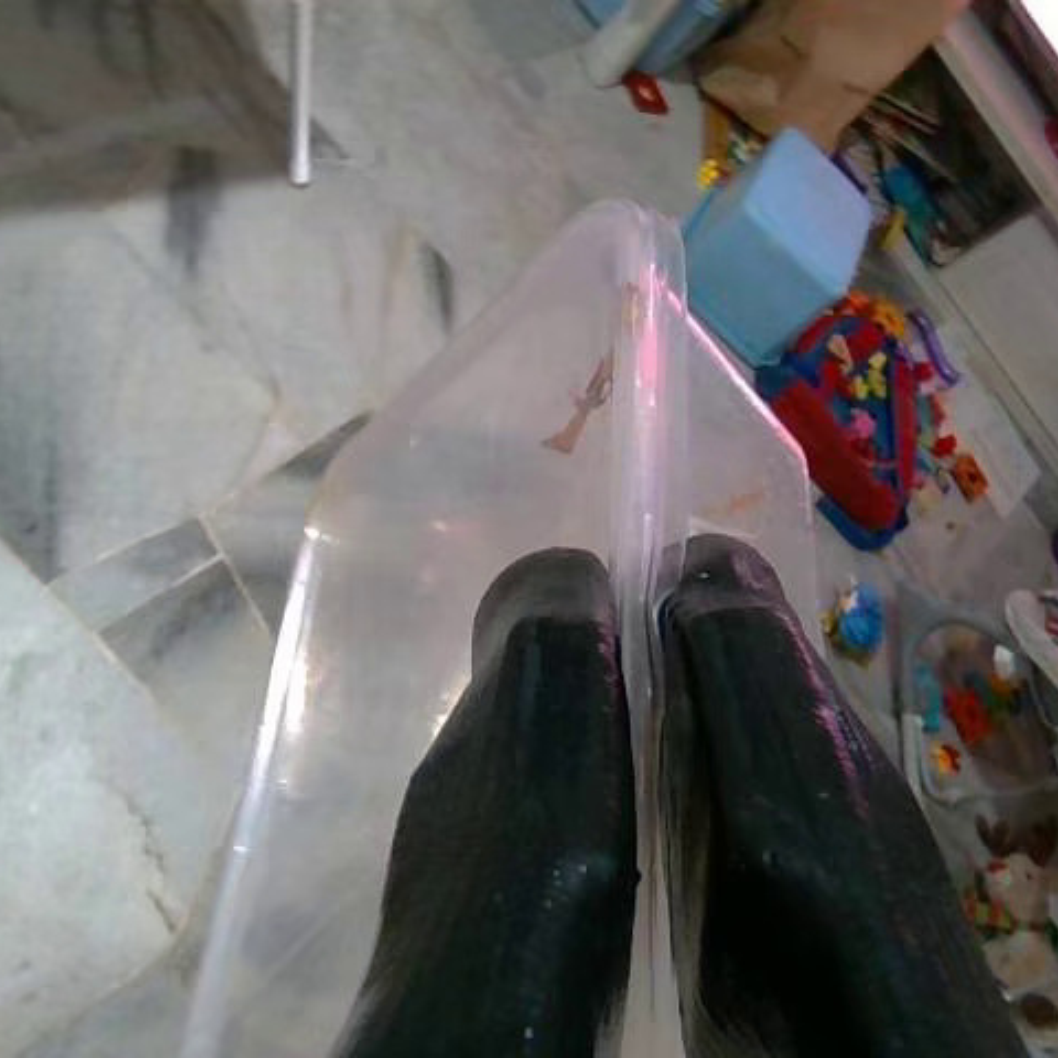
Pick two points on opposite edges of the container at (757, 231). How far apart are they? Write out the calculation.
Real size ≈ 22.1 cm
Edge pixels: (716, 190), (830, 304)
Apparent size = √((830 − 716)² + (304 − 190)²) = 161 px
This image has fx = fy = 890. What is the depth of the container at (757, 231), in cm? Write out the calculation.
Distance from the camera = focal length × real size ÷ apparent size = 890 × 22.1 ÷ 161 = 122.2 cm
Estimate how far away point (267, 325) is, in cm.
91.8
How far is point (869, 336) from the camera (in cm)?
143.5
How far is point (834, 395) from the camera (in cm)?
134.1
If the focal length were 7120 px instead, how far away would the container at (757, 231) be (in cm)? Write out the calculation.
Distance from the camera = focal length × real size ÷ apparent size = 7120 × 22.1 ÷ 161 = 977.3 cm
